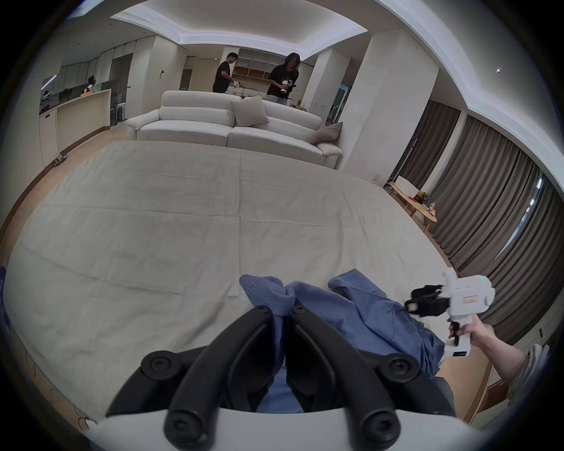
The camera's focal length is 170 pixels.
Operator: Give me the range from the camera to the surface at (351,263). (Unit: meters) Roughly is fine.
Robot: The camera is 0.43 m from the surface at (351,263).
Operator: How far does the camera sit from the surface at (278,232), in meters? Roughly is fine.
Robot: About 0.44 m.
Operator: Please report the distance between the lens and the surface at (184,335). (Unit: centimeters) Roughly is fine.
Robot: About 20 cm.
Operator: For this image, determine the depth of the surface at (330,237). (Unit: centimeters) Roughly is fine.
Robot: Its depth is about 49 cm.
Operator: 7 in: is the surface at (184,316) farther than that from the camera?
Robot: Yep.
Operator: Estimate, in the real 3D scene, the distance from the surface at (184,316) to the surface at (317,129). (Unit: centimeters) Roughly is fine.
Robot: They're about 258 cm apart.
